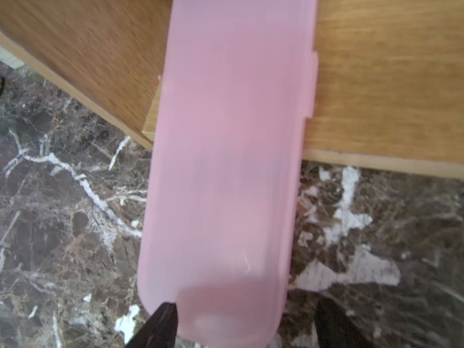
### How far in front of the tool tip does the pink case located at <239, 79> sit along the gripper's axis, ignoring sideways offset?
5.3 cm or so.

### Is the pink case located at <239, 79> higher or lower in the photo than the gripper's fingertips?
The pink case located at <239, 79> is higher in the photo.

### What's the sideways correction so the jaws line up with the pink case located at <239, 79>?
0.2 cm left, more or less.

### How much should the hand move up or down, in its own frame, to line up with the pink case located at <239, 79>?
Roughly 8.4 cm up.

